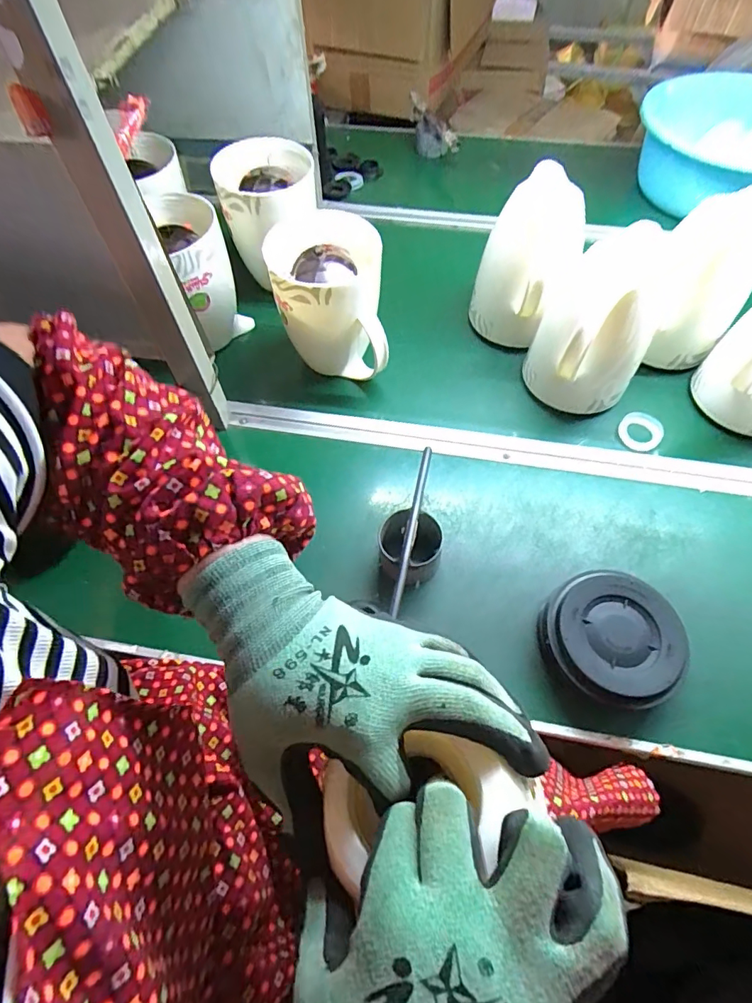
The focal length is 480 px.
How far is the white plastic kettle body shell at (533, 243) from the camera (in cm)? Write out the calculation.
Endpoints: (573, 182), (482, 339)
Actual size ≈ 25.4 cm
Size in the image = √((573 − 482)² + (339 − 182)²) = 181 px
Depth = focal length × actual size / size in the image = 480 × 25.4 / 181 = 67.4 cm
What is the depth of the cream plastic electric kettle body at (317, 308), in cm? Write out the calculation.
Endpoints: (327, 208), (328, 377)
Actual size ≈ 22.7 cm
Size in the image = √((328 − 327)² + (377 − 208)²) = 169 px
Depth = focal length × actual size / size in the image = 480 × 22.7 / 169 = 64.5 cm
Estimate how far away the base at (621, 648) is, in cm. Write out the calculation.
Endpoints: (537, 639), (688, 639)
Actual size ≈ 16.8 cm
Size in the image = 688 − 537 = 151 px
Depth = focal length × actual size / size in the image = 480 × 16.8 / 151 = 53.4 cm
